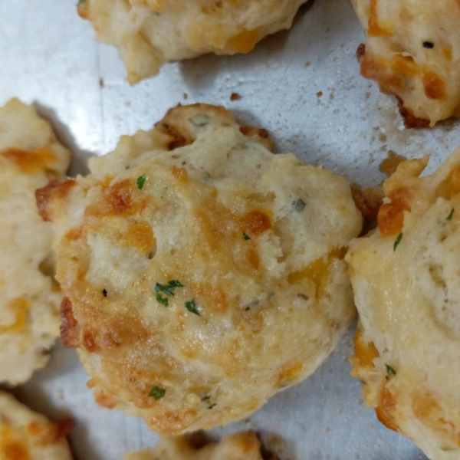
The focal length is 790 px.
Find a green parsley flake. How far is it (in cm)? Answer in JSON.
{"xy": [168, 287], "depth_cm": 17.2}
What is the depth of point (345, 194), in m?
0.182
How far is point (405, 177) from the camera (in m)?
0.169
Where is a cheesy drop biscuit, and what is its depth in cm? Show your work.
Pixel: (202, 270)
Opposite edges: (149, 424), (250, 127)
Apparent span = sqrt((250 - 149)^2 + (424 - 127)^2) = 314 px
True span: about 7.0 cm
Distance from the camera = focal length * true span / apparent span = 790 * 7.0 / 314 = 17.6 cm
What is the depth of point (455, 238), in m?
0.154
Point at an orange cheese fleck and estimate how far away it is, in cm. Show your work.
Pixel: (318, 271)
Opposite edges: (290, 283), (346, 249)
Apparent span = sqrt((346 - 290)^2 + (283 - 249)^2) = 66 px
True span: about 1.4 cm
Distance from the camera = focal length * true span / apparent span = 790 * 1.4 / 66 = 16.8 cm
